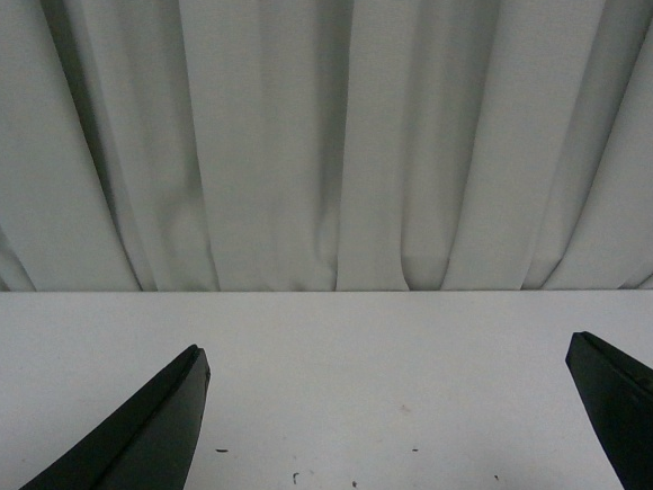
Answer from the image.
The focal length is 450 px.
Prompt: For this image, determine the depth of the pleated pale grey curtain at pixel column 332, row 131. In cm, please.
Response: Around 42.4 cm.

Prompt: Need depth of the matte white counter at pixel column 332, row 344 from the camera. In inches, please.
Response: Around 18.2 in.

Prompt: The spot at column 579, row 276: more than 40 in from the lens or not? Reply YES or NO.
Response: NO.

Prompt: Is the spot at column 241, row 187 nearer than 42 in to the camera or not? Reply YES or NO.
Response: YES.

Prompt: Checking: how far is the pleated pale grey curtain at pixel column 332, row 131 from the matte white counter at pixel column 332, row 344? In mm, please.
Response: Around 213 mm.

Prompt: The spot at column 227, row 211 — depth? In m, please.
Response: Around 0.461 m.

